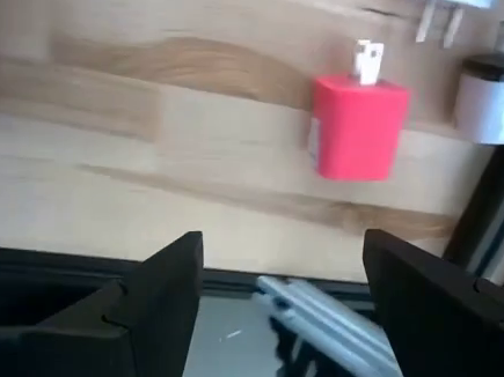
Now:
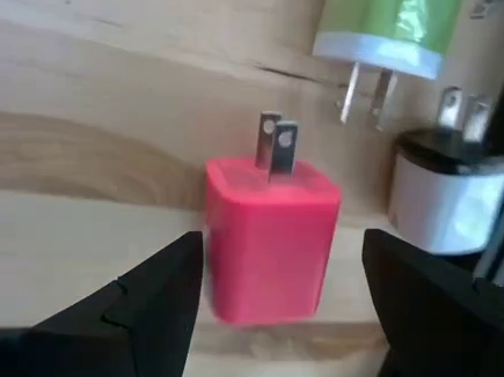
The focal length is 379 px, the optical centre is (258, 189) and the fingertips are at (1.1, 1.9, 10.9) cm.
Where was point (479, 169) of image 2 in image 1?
out of view
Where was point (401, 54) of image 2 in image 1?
out of view
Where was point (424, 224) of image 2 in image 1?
[478, 121]
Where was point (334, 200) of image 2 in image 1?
[405, 95]
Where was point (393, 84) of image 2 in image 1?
[460, 17]
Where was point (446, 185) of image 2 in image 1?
[496, 90]
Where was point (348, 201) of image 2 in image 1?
[420, 110]
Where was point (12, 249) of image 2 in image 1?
[199, 130]
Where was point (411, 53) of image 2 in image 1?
out of view
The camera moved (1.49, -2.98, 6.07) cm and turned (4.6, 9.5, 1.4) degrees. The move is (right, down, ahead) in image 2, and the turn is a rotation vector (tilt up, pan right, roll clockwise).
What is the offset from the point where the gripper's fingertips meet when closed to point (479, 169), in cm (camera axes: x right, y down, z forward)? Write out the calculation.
Match in image 1: out of view, so can't triangulate
Depth ≈ 11.6 cm
Right of the camera = (x - centre x) * depth / focal length = (479 - 258) * 11.6 / 379 = 6.8 cm
Down from the camera = (y - centre y) * depth / focal length = (169 - 189) * 11.6 / 379 = -0.6 cm
From the fingertips = (right, down, depth) - fingertips = (6.8, -0.6, 11.6) - (1.1, 1.9, 10.9) = (5.7, -2.5, 0.7) cm
Between the fingers? no
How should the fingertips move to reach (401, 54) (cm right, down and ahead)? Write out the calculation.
Match in image 1: out of view, so can't triangulate
Depth ≈ 9.1 cm
Right of the camera = (x - centre x) * depth / focal length = (401 - 258) * 9.1 / 379 = 3.4 cm
Down from the camera = (y - centre y) * depth / focal length = (54 - 189) * 9.1 / 379 = -3.2 cm
From the fingertips = (right, down, depth) - fingertips = (3.4, -3.2, 9.1) - (1.1, 1.9, 10.9) = (2.3, -5.1, -1.8) cm
Between the fingers? no
